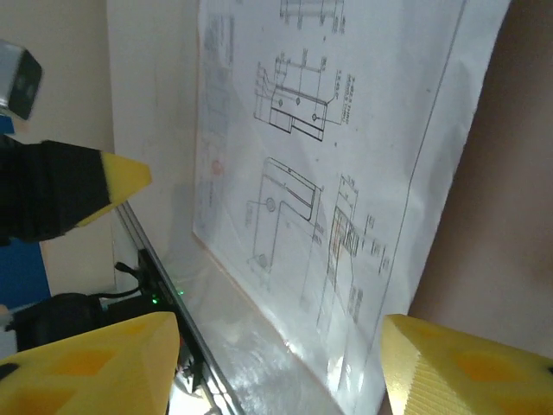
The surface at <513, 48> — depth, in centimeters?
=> About 9.2 centimetres
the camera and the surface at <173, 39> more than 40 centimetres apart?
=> No
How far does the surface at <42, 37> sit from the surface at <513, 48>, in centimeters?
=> About 57.2 centimetres
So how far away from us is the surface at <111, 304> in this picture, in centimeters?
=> About 40.3 centimetres
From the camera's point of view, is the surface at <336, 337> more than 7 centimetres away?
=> Yes
